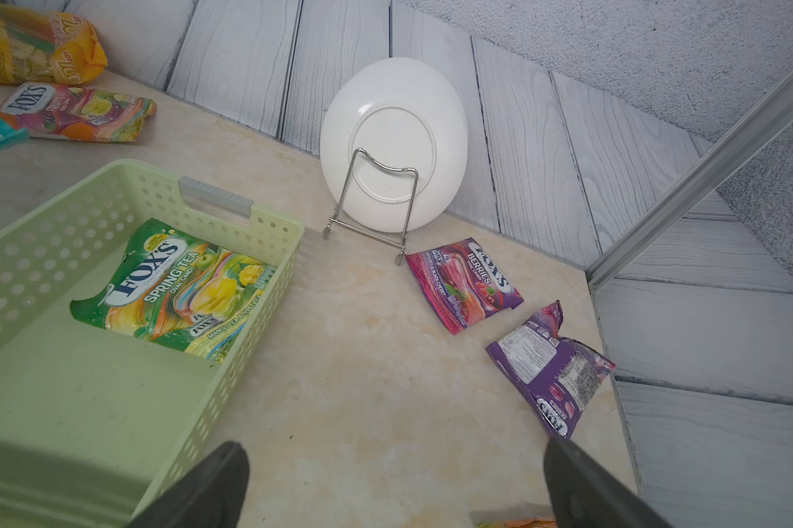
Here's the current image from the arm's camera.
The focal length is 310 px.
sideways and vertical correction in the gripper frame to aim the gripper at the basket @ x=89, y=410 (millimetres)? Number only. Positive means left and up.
260, -128
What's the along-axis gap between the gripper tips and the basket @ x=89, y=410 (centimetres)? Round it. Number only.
12
